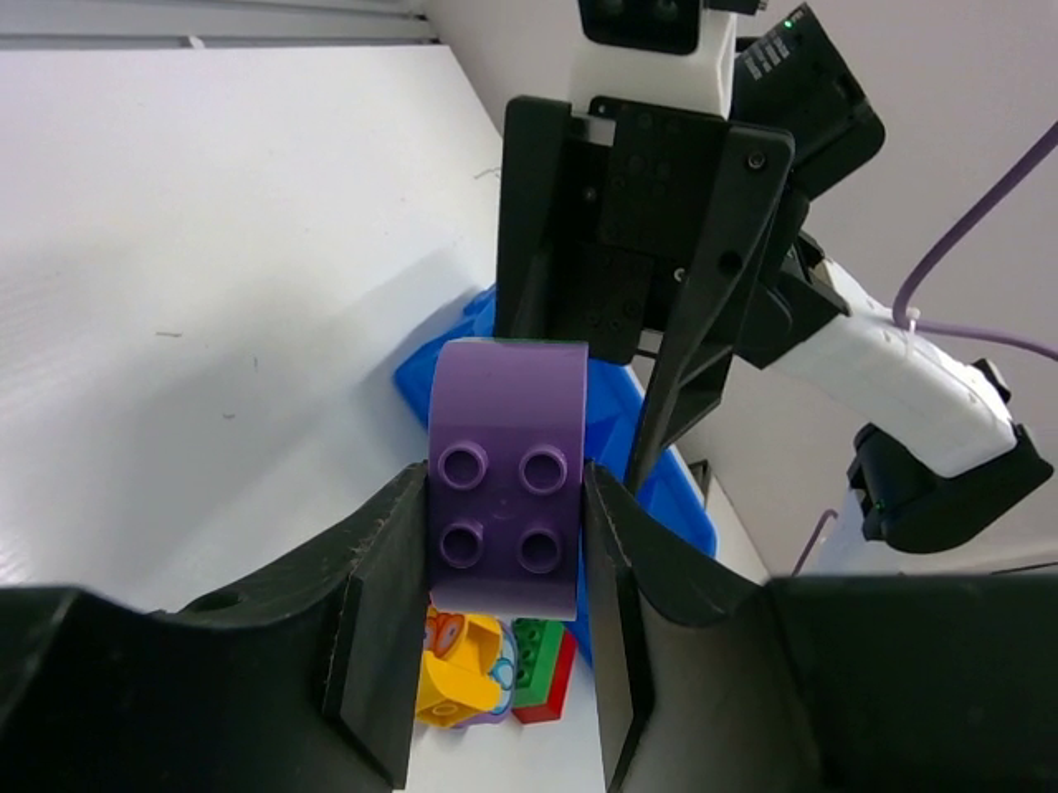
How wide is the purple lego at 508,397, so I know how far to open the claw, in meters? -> 0.030m.
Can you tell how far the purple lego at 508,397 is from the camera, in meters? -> 0.131m.
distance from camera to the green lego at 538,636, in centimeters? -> 45.6cm.
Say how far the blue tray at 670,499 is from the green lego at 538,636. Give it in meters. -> 0.255m.
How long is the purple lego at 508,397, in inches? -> 2.2in.
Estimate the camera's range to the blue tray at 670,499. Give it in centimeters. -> 66.2cm.
